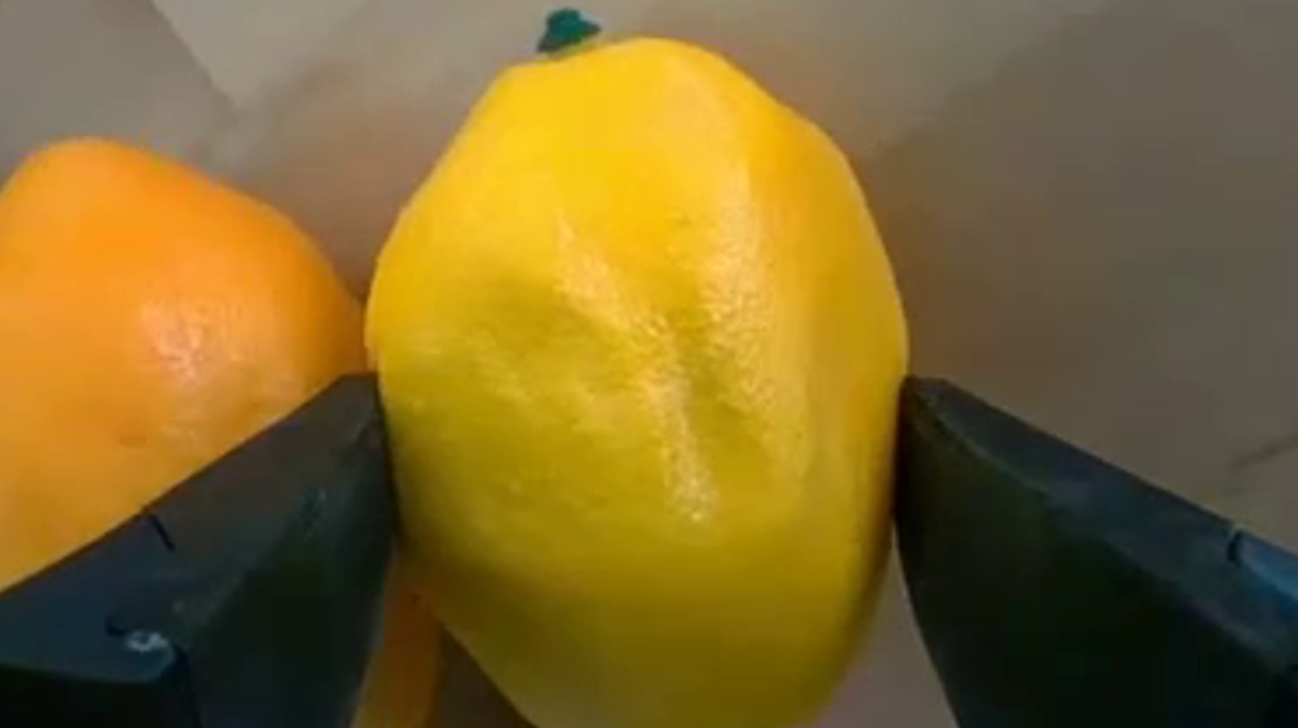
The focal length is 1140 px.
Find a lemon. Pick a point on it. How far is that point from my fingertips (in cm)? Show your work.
Where the fingertips would meet: pixel (611, 429), depth ≈ 11.0 cm
Lemon: pixel (642, 337), depth ≈ 8.9 cm
Forward = object depth - fingertip depth = 8.9 - 11.0 = -2.1 cm
Right of the fingertips ≈ 0.1 cm
Down from the fingertips ≈ -1.1 cm
Distance = sqrt(forward^2 + right^2 + down^2) = sqrt((-2.1)^2 + 0.1^2 + (-1.1)^2) = 2.4 cm
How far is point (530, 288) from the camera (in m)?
0.092
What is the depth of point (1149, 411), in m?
0.120
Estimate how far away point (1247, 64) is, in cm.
10.7
